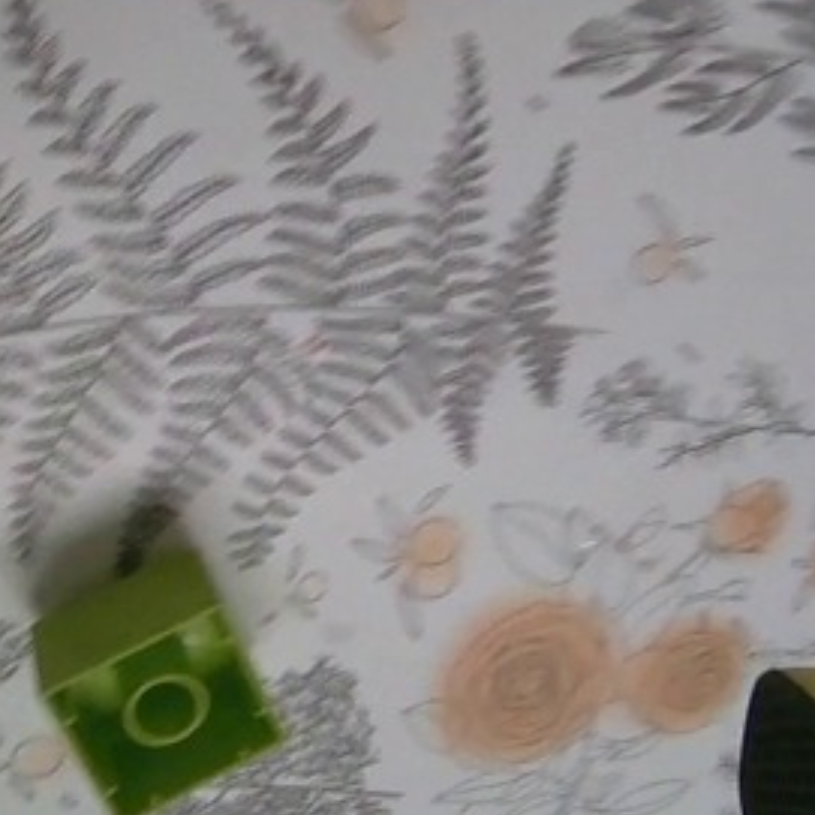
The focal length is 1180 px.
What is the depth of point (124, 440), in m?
0.196
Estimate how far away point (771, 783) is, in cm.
8.9
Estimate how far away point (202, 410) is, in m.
0.199
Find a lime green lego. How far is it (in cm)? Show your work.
Pixel: (145, 678)
Endpoints: (103, 590), (200, 783)
Span in the image = √((200 − 103)² + (783 − 590)²) = 216 px
True span ≈ 3.5 cm
Distance from the camera = focal length × true span ÷ span in the image = 1180 × 3.5 ÷ 216 = 19.1 cm
